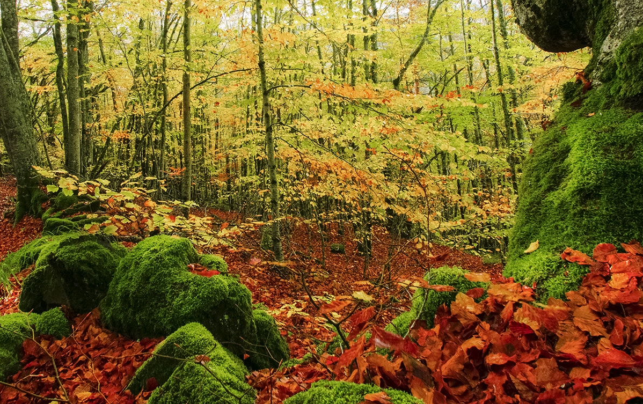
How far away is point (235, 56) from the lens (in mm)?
10648

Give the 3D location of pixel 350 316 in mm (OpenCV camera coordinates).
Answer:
(181, 722, 2724)

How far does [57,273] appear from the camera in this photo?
4378 millimetres

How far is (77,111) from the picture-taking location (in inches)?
334

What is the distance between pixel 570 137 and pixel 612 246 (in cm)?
92

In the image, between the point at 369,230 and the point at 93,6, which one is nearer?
the point at 93,6

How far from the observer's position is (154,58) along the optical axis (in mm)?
9776

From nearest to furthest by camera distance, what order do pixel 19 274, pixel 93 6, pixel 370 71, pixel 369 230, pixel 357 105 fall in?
pixel 19 274
pixel 357 105
pixel 93 6
pixel 369 230
pixel 370 71

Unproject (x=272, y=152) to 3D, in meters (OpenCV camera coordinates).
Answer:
(-0.89, -0.94, 7.41)

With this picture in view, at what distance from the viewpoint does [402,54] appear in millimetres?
14470

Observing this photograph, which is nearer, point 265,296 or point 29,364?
point 29,364

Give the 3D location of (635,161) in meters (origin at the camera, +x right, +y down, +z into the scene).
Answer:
(1.77, -0.24, 2.36)

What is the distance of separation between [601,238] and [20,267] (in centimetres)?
667

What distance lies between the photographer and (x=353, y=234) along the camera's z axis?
1545 centimetres

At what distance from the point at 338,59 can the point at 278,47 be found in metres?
7.27

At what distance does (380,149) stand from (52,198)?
672cm

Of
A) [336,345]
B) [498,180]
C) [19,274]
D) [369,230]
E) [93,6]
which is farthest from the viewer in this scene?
[498,180]

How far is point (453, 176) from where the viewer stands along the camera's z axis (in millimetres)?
8165

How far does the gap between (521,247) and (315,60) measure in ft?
24.3

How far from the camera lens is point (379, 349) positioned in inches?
82.4

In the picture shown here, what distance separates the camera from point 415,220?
896cm

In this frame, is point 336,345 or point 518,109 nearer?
point 336,345

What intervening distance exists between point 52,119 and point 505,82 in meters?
20.5
